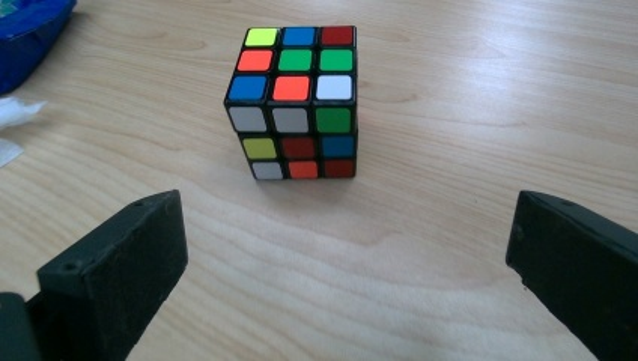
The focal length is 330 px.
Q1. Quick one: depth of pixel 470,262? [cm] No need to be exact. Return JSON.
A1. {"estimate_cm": 15}

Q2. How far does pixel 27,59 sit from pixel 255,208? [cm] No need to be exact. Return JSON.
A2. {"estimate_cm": 22}

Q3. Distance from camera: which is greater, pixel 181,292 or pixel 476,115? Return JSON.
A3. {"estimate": "pixel 476,115"}

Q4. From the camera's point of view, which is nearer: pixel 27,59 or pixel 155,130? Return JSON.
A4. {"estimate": "pixel 155,130"}

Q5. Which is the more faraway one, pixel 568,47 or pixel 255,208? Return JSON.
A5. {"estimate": "pixel 568,47"}

